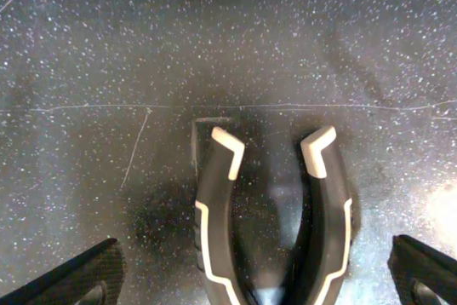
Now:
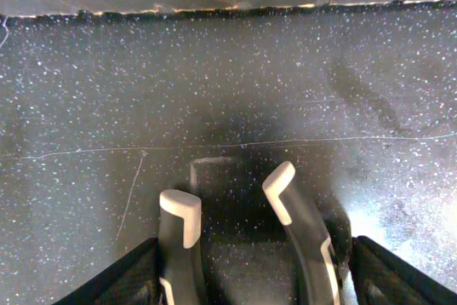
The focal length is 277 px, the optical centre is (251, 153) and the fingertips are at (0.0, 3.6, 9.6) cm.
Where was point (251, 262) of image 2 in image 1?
[244, 215]
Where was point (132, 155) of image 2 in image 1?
[137, 112]
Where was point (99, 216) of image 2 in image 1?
[104, 168]
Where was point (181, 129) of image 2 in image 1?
[185, 90]
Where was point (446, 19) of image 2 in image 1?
[428, 1]
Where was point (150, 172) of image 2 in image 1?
[154, 128]
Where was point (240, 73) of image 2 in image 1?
[241, 40]
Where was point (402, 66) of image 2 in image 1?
[387, 41]
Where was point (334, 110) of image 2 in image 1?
[325, 79]
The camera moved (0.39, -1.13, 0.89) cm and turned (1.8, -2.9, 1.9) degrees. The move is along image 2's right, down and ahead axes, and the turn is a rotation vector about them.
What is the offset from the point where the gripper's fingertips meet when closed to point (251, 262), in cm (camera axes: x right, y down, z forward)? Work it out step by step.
In image 1: (244, 215)
Lens distortion: small
With the camera's turn undone = (244, 215) rotated by (-1.8, 2.9, -1.9) degrees = (260, 224)
Parallax in y = 224 − 262 = -38 px
Pixels from centre = 224 − 153 = 71 px
Depth = (focal length × move down − pixels from centre × move ahead) / parallax = (277 × (-1.13) − 71 × 0.89) / (-38) = (-313.01 − 63.19) / (-38) = -376.2 / (-38) = 9.9 cm
Right of the camera = (x − centre x) × depth / focal length = (251 − 251) × 9.9 / 277 = 0.0 cm
Down from the camera = (y − centre y) × depth / focal length = (262 − 153) × 9.9 / 277 = 3.9 cm
Offset = (right, down, depth) − fingertips = (0.0, 3.9, 9.9) − (0.0, 3.6, 9.6) = (0.0, 0.3, 0.3) cm
Between the fingers? yes
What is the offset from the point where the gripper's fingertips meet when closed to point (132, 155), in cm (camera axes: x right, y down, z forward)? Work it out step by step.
In image 1: (137, 112)
Lens distortion: small
With the camera's turn undone = (137, 112) rotated by (-1.8, 2.9, -1.9) degrees = (152, 125)
Parallax in y = 125 − 155 = -30 px
Pixels from centre = 125 − 153 = -28 px
Depth = (focal length × move down − pixels from centre × move ahead) / parallax = (277 × (-1.13) − (-28) × 0.89) / (-30) = (-313.01 − (-24.92)) / (-30) = -288.09 / (-30) = 9.6 cm
Right of the camera = (x − centre x) × depth / focal length = (132 − 251) × 9.6 / 277 = -4.1 cm
Down from the camera = (y − centre y) × depth / focal length = (155 − 153) × 9.6 / 277 = 0.1 cm
Offset = (right, down, depth) − fingertips = (-4.1, 0.1, 9.6) − (0.0, 3.6, 9.6) = (-4.1, -3.5, 0.0) cm
Between the fingers? no
